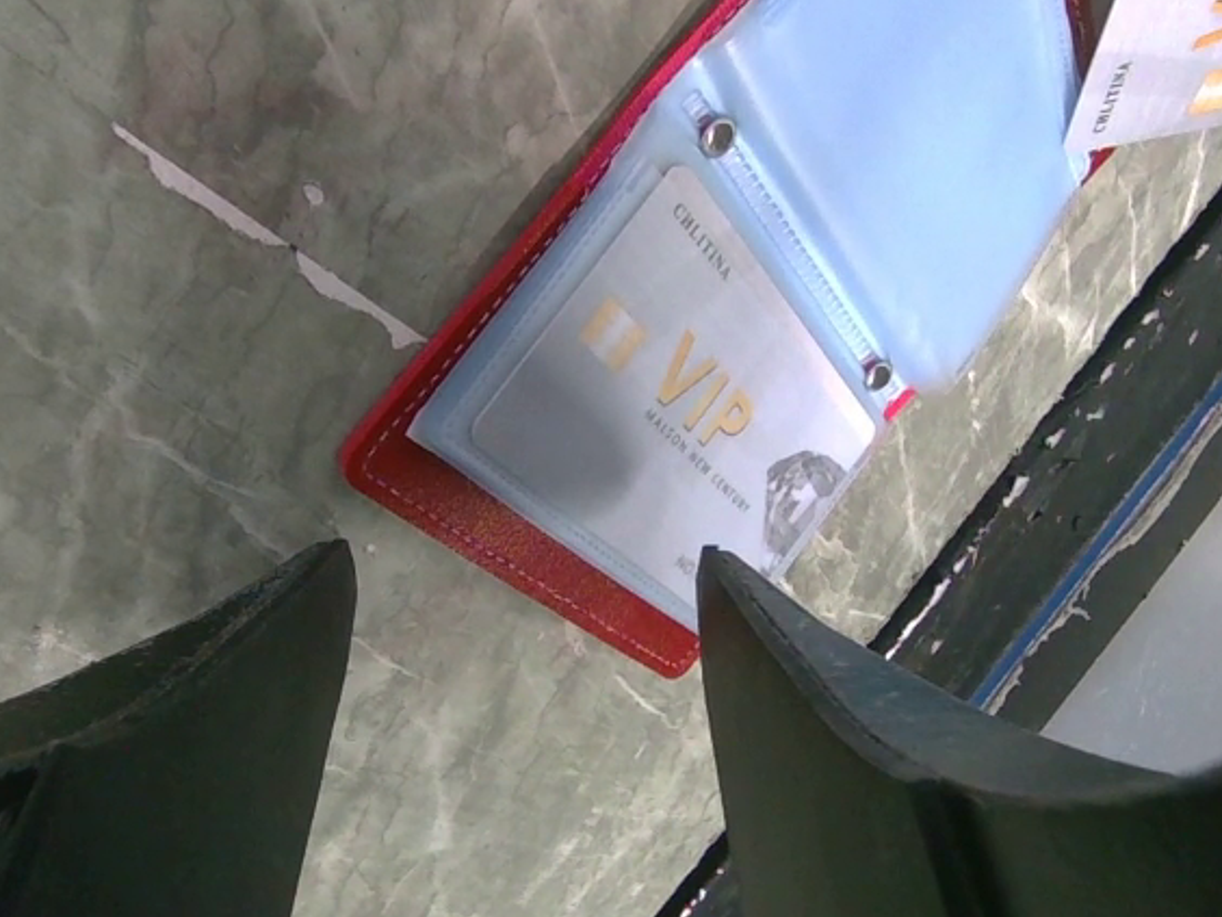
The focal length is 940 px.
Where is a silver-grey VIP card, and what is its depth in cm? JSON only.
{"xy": [674, 423], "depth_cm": 16.6}
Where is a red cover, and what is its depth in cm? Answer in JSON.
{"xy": [393, 471], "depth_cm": 14.8}
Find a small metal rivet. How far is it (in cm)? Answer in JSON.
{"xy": [720, 126], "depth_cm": 14.9}
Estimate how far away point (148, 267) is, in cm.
12.1
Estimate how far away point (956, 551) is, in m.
0.26
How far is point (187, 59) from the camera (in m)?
0.11
